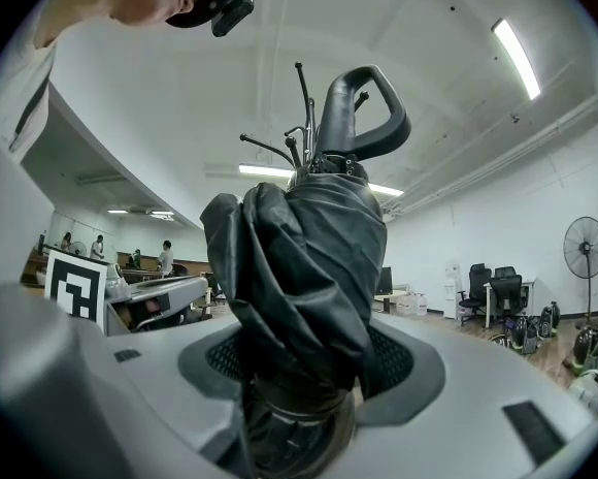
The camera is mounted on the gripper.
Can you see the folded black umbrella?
Yep
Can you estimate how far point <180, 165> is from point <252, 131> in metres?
Roughly 1.89 m
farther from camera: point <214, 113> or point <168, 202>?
Point <168, 202>
